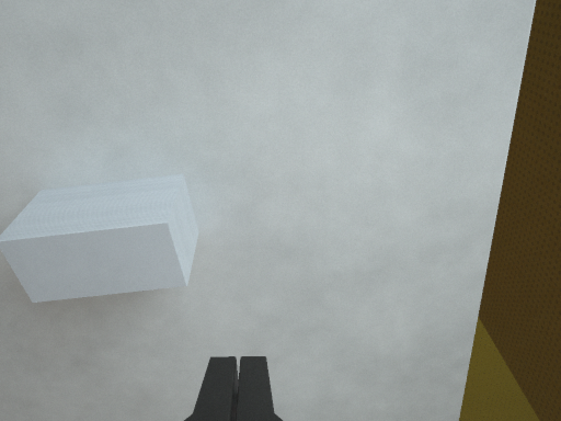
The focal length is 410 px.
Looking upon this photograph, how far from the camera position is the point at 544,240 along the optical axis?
704 millimetres

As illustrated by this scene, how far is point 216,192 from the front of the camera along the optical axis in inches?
9.03

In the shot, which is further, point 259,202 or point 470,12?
point 259,202

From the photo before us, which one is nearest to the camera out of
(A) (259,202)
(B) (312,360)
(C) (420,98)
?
(C) (420,98)

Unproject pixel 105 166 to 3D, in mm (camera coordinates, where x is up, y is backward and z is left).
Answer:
(23, -218, 92)

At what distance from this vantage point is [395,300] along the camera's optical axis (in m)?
0.281

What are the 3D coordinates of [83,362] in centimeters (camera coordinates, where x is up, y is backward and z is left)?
(-11.1, -30.1, 14.3)

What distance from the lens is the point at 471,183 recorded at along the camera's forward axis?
0.765ft

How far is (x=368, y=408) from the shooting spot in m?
0.348

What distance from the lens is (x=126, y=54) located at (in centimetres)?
18.8

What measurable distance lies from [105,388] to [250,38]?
28.0 cm

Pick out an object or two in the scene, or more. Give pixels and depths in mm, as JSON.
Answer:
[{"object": "block", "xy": [103, 239], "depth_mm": 186}]

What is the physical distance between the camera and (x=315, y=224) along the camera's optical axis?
9.59 inches

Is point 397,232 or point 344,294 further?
point 344,294

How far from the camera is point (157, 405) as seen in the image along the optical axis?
333mm

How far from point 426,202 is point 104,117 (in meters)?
0.180

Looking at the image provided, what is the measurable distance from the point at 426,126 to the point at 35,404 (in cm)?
35.0

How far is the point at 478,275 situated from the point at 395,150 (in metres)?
0.114
